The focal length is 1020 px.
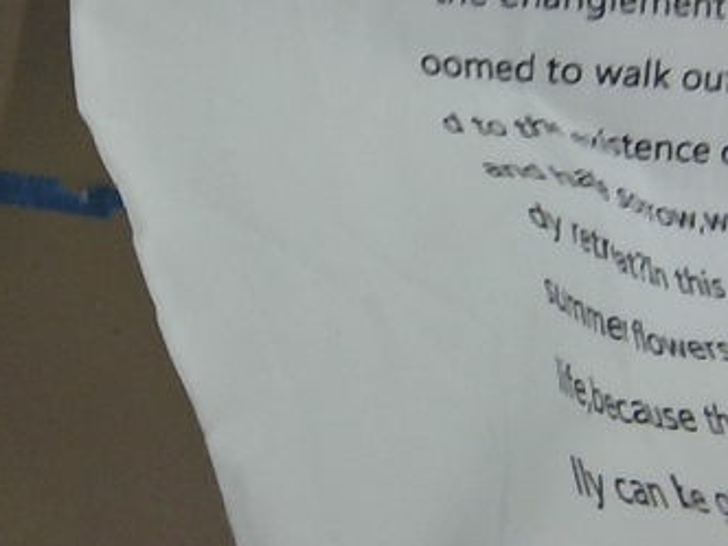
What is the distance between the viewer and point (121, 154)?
264mm

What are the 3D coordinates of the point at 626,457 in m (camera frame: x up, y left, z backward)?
(-0.045, -0.065, -0.267)

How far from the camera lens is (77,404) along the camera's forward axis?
0.31 meters

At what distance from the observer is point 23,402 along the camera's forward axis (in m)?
0.30

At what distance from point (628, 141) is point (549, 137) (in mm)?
23

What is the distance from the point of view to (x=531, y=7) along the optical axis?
28.8 centimetres

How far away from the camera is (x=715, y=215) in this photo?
0.987 ft

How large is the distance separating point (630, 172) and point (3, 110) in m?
0.18

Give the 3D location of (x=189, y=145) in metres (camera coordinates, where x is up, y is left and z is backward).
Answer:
(0.034, 0.047, -0.271)

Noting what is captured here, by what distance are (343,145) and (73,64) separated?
7.8 centimetres

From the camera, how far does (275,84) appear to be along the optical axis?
28.1 centimetres

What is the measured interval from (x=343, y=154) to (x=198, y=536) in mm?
132

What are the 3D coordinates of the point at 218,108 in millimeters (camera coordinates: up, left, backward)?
(45, 40, -277)

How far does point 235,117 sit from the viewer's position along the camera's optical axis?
27.7 cm

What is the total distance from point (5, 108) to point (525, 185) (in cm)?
15.2

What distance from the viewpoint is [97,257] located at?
0.30 meters

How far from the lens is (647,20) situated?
0.957 feet

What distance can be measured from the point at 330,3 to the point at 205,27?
3.6 centimetres
